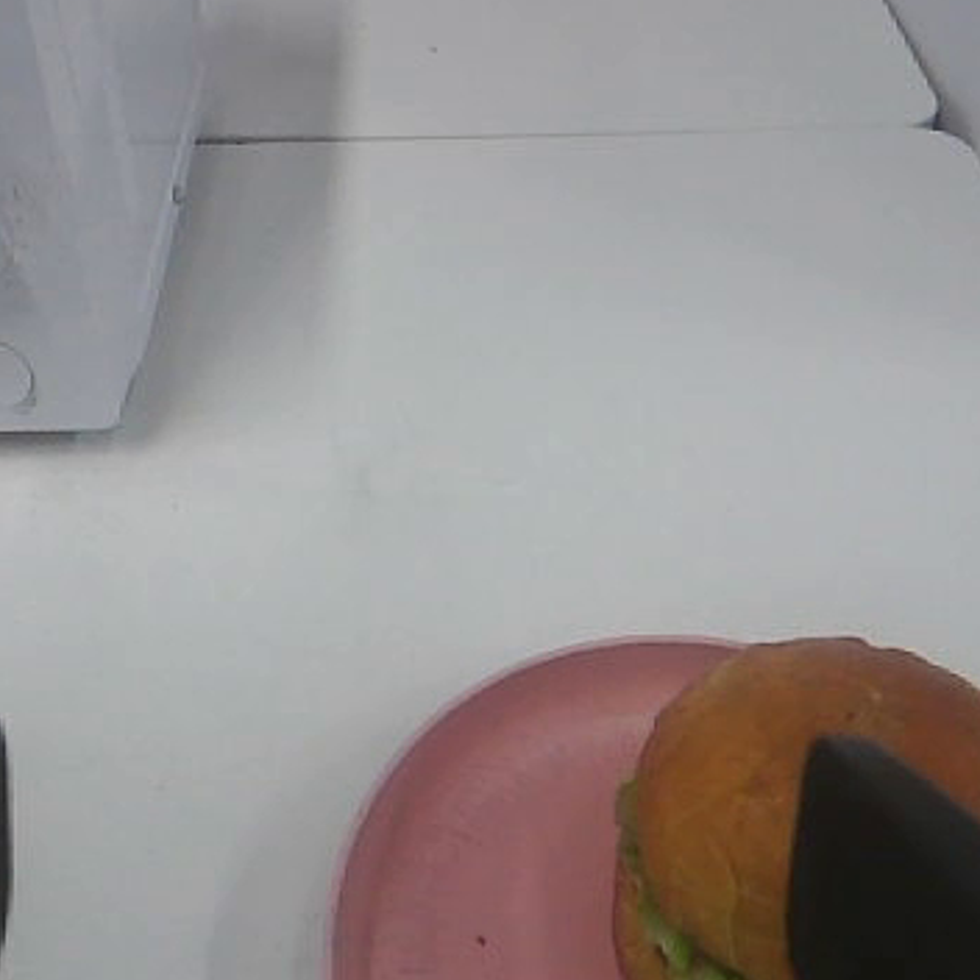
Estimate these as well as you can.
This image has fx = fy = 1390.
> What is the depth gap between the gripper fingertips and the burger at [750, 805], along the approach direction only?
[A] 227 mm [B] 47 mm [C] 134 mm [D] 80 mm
C
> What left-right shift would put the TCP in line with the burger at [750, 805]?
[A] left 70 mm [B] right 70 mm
B
